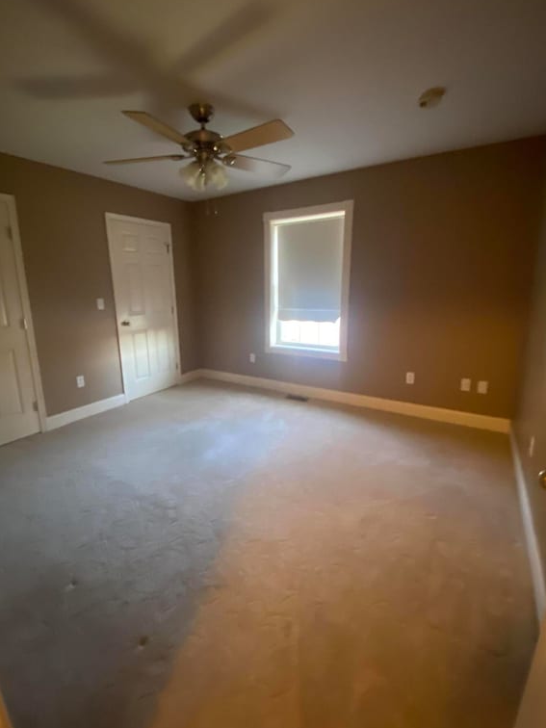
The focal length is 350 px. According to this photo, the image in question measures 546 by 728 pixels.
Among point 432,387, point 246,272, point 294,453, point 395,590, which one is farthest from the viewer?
point 246,272

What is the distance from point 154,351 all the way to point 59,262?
1493 mm

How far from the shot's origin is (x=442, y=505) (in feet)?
7.49

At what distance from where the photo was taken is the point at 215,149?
2.06m

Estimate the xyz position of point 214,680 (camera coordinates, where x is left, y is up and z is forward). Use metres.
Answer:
(0.21, -1.14, 1.30)

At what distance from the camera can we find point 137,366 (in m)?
4.20

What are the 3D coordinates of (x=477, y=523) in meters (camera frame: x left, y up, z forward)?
(-1.18, -0.92, 2.12)

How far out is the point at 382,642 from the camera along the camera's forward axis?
1440mm

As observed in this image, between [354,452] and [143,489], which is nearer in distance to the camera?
[143,489]

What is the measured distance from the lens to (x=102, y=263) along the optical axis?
11.9 ft

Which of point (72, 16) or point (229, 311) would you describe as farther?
point (229, 311)

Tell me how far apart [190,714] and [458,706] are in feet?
2.94

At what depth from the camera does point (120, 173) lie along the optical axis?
3367 mm

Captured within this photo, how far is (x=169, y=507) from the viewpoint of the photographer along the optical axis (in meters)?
2.24

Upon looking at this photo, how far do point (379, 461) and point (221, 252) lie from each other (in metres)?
3.19

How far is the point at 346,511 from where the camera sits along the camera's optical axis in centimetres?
221

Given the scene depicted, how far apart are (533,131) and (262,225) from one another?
257 centimetres

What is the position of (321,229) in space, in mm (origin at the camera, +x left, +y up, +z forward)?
(-528, 1501, 3870)

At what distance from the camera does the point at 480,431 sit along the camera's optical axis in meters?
3.30

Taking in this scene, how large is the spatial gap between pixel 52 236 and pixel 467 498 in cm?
402

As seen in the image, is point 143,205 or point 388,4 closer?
point 388,4

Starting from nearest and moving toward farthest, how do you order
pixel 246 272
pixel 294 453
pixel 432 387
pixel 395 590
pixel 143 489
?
pixel 395 590 → pixel 143 489 → pixel 294 453 → pixel 432 387 → pixel 246 272

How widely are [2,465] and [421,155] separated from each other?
439 centimetres
